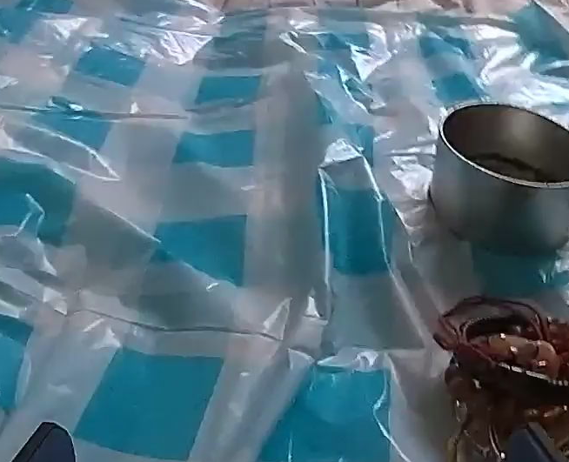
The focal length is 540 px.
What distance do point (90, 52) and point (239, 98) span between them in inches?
5.94

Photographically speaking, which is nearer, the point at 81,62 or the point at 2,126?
the point at 2,126

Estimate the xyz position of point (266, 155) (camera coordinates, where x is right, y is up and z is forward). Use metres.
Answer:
(-0.012, 0.052, 0.366)

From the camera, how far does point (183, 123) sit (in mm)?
416

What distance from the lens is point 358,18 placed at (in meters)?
0.558

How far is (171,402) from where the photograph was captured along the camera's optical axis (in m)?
0.224

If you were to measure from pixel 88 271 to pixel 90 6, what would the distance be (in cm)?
38.3

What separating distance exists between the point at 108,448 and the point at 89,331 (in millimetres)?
70

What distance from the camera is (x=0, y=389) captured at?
0.706 feet

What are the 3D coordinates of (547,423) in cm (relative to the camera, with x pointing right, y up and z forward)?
(10.5, -7.4, 18.5)

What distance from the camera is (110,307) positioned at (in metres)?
0.272

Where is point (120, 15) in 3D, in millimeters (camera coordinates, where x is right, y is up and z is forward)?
(-179, 240, 540)

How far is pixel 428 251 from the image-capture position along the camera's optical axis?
27.8 centimetres

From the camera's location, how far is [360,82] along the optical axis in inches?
17.49

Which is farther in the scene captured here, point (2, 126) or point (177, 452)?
point (2, 126)

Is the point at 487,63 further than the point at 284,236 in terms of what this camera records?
Yes

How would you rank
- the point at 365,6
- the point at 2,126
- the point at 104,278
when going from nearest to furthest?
1. the point at 104,278
2. the point at 2,126
3. the point at 365,6

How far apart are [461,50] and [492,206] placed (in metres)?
0.269

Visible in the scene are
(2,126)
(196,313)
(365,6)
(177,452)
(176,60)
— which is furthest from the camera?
(365,6)

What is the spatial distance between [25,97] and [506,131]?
344 mm

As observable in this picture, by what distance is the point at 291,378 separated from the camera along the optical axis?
227 millimetres

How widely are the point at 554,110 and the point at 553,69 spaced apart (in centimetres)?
9.1

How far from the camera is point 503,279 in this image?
262 millimetres
